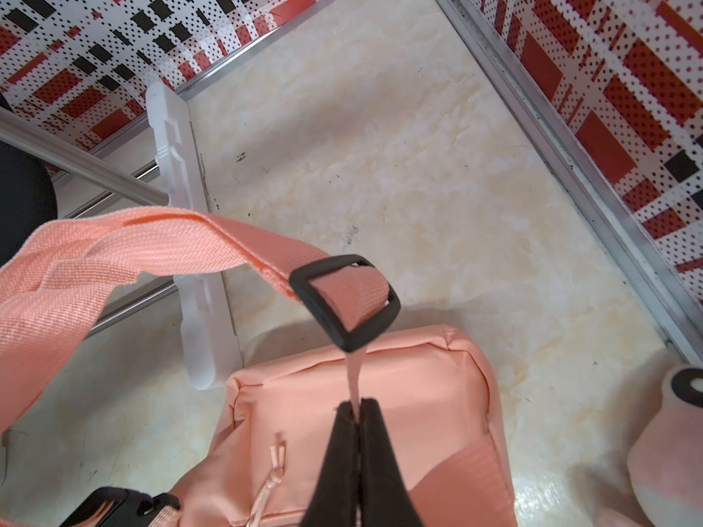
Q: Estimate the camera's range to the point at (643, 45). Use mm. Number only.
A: 217
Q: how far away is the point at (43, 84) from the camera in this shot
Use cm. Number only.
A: 43.3
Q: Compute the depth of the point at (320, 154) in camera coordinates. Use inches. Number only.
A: 14.2
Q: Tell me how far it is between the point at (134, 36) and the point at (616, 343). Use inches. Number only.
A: 26.3
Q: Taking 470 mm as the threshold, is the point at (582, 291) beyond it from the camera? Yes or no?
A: No.
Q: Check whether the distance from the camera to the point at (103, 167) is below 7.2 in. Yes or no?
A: No.
